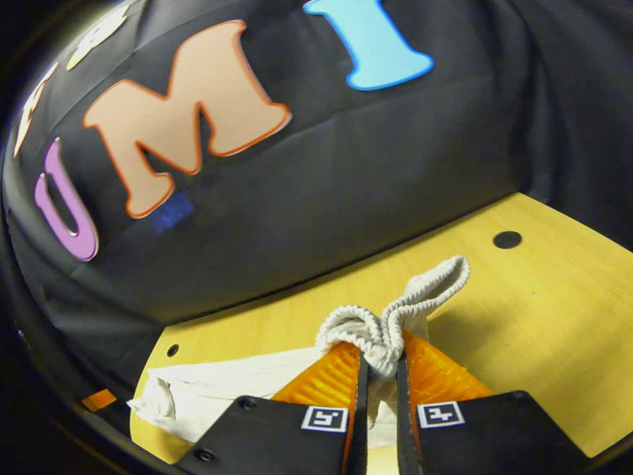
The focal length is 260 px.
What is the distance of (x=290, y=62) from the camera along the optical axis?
364mm

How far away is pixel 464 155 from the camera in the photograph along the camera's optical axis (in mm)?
427

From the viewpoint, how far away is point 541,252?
30.0 cm

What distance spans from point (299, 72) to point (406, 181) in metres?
0.312

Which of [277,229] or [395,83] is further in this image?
[277,229]

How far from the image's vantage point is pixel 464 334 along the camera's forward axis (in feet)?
0.896

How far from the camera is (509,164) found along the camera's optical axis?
43.5cm

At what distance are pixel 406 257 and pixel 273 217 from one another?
0.901 feet

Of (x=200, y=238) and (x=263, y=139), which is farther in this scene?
(x=200, y=238)

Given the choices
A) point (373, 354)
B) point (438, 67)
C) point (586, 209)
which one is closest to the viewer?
point (373, 354)

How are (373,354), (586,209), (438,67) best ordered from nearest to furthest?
1. (373,354)
2. (438,67)
3. (586,209)

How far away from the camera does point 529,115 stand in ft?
1.252

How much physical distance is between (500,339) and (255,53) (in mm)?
642

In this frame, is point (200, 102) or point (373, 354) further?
point (200, 102)

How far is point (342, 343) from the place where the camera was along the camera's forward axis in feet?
0.408

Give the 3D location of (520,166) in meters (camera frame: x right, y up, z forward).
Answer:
(0.462, 0.189, 0.438)

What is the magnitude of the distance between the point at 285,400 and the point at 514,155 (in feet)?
2.082

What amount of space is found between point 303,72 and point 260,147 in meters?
0.173

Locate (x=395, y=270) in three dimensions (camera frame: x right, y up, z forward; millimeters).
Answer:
(148, -73, 467)

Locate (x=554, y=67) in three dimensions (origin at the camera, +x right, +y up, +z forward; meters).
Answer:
(0.545, 0.488, 0.280)

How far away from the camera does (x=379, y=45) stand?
1.128 feet

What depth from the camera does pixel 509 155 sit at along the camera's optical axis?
0.424 metres

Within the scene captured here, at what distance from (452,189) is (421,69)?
11.34 inches
